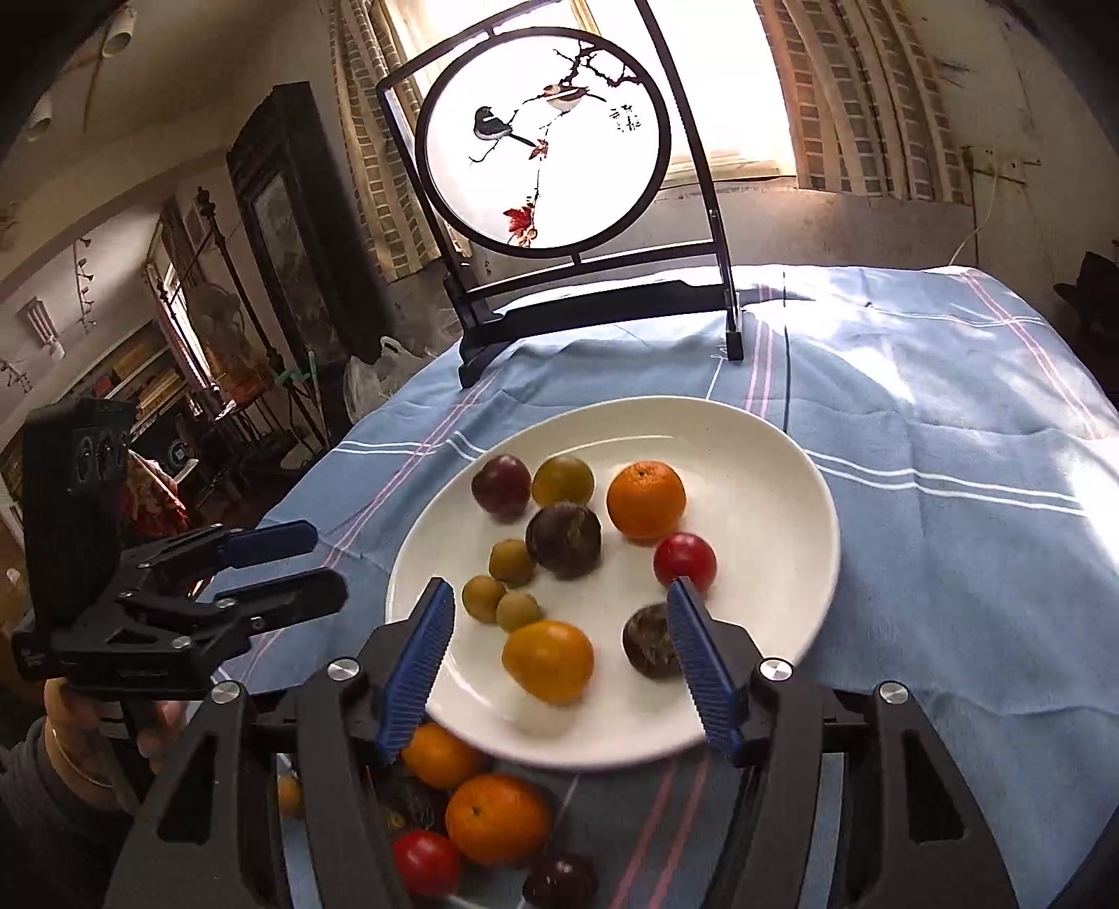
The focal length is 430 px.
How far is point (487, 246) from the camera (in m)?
0.476
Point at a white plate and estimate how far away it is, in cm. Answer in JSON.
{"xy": [770, 476], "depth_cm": 23.3}
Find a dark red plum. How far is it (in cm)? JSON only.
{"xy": [501, 487], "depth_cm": 28.6}
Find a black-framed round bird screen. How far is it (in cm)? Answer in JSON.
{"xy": [553, 161], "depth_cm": 39.3}
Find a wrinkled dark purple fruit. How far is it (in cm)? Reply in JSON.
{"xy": [564, 540], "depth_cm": 24.3}
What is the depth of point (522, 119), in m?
0.363
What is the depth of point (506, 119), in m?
0.365
